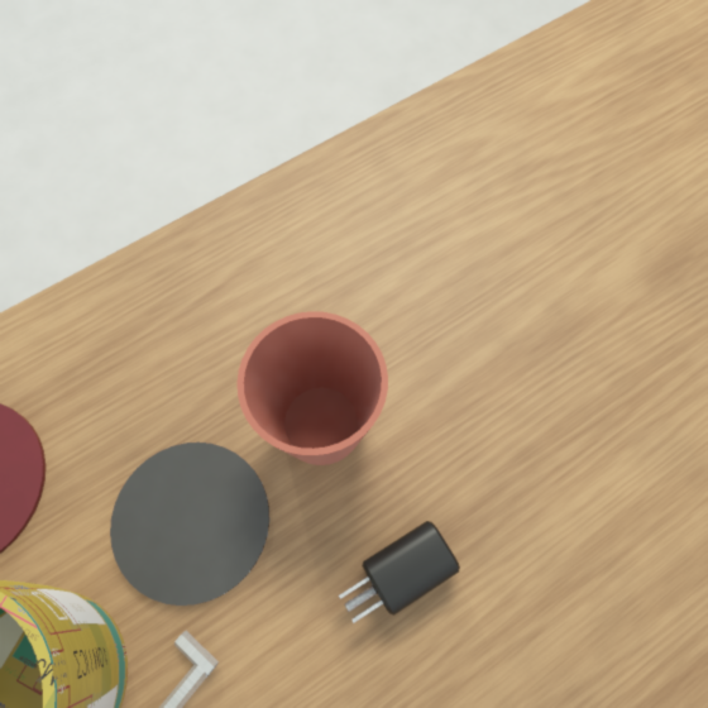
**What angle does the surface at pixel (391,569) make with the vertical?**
89 degrees

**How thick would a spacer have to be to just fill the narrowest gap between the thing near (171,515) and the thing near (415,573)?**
0.049 m

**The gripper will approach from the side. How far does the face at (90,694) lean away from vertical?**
2 degrees

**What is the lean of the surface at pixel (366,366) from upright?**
7 degrees

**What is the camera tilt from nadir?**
21 degrees

